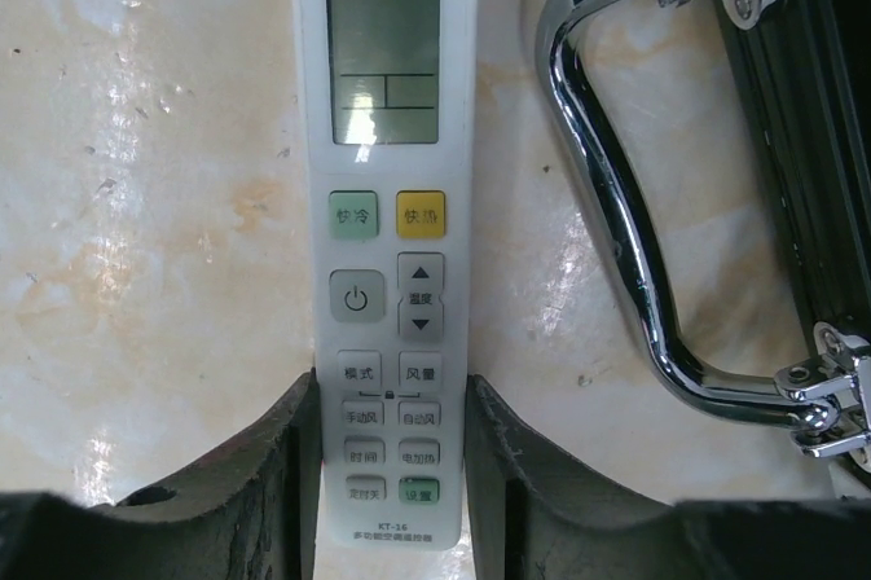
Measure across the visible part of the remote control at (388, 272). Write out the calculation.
Actual size: about 3.4 cm
Edge pixels: (312, 272), (470, 272)
Size in the image = 470 - 312 = 158 px
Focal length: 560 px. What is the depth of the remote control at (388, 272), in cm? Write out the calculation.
Distance from the camera = focal length * actual size / size in the image = 560 * 3.4 / 158 = 12.1 cm
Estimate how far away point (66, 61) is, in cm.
12.8
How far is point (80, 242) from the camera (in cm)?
14.3
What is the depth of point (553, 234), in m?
0.137
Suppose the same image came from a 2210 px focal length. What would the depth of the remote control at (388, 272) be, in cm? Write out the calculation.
Distance from the camera = focal length * actual size / size in the image = 2210 * 3.4 / 158 = 47.6 cm
